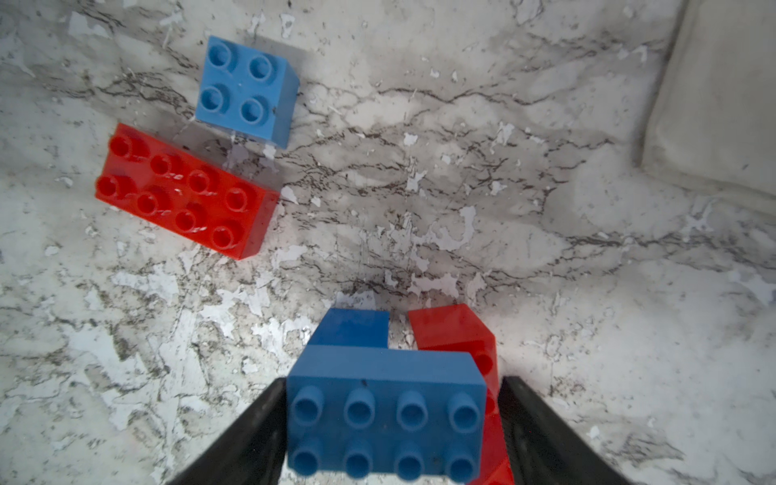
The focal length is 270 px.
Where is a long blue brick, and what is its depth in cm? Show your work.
Position in the image: (348, 327)
Edges: (317, 326), (388, 329)
Apparent size = sqrt((388 - 317)^2 + (329 - 326)^2) = 71 px
Real size: about 3.0 cm
Distance = focal length * real size / apparent size = 270 * 3.0 / 71 = 11.4 cm
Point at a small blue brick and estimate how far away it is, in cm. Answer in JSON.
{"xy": [249, 86], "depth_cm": 11.2}
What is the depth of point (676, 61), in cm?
13.6
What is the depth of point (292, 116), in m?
0.132
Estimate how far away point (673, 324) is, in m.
0.154
